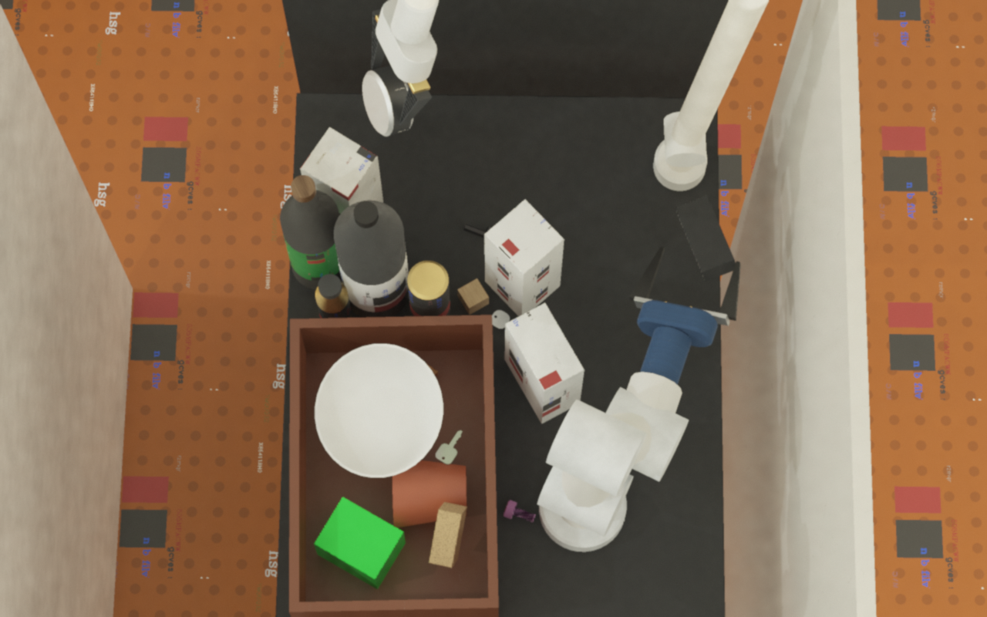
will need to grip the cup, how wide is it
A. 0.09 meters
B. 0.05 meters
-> A. 0.09 meters
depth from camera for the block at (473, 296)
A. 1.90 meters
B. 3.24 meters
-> B. 3.24 meters
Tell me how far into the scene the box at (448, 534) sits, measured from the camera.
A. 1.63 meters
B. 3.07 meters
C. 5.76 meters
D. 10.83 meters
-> B. 3.07 meters
